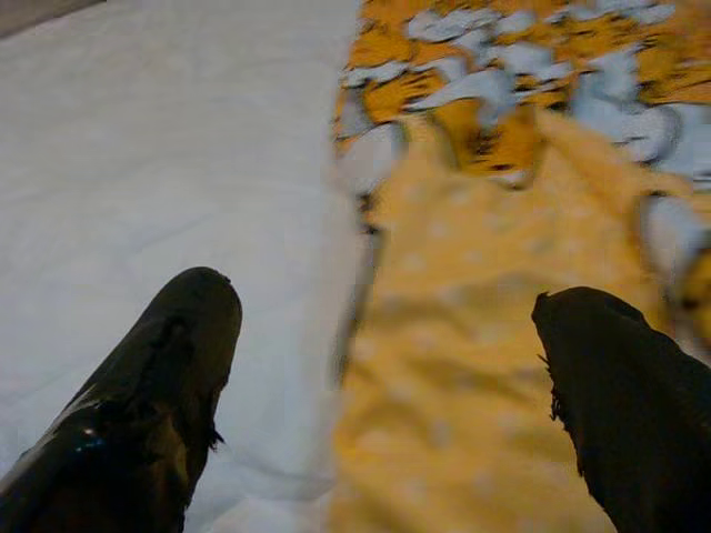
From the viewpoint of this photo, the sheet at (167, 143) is 47.1 centimeters away.
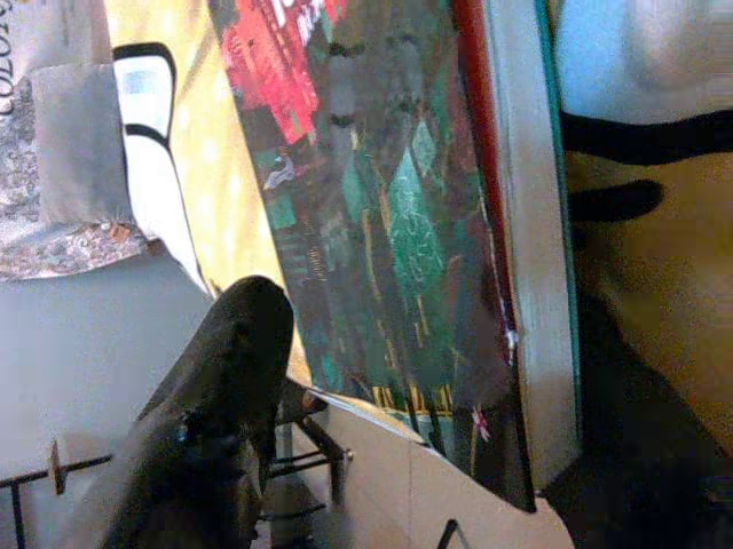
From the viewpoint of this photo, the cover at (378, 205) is 9.8 centimeters away.
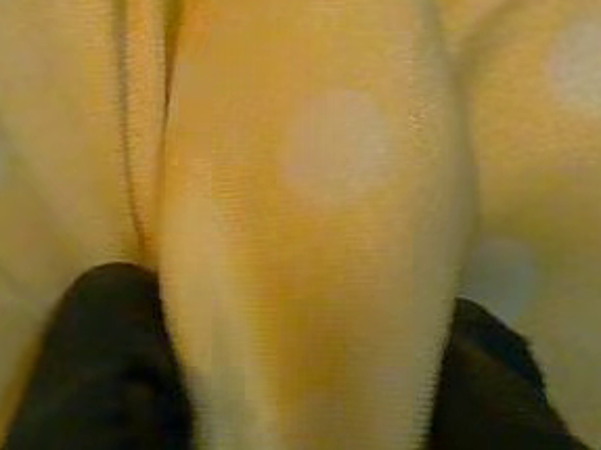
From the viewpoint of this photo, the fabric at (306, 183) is 7.9 centimeters away.
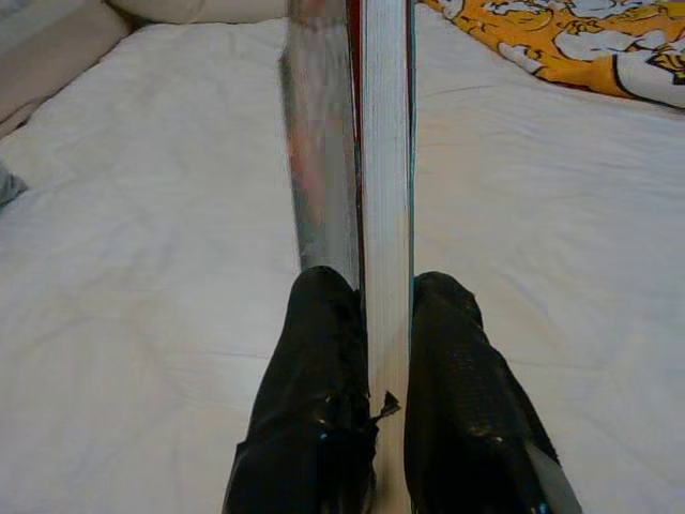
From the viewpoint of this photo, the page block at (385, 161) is 7.8 centimeters away.
